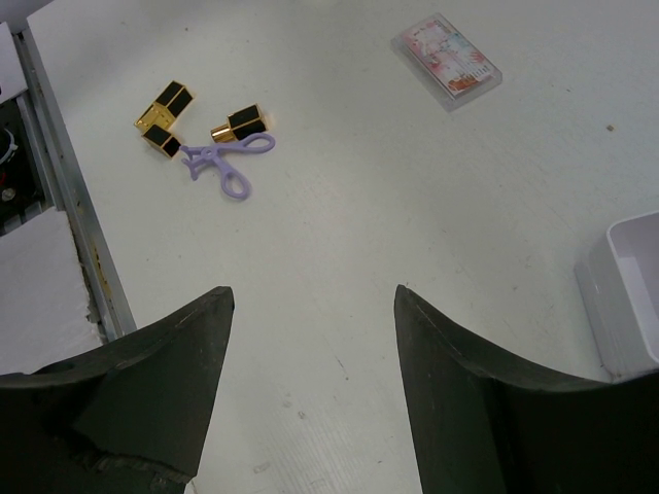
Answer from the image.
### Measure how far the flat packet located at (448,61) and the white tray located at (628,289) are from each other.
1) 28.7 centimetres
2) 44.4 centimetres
1

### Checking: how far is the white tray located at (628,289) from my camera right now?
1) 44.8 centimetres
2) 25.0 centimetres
2

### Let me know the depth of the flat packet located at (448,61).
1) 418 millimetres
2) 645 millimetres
1

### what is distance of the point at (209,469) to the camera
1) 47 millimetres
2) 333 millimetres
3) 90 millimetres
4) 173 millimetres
2

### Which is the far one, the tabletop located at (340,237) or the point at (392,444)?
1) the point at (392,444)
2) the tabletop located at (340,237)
2

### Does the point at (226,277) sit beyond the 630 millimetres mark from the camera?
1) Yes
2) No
2

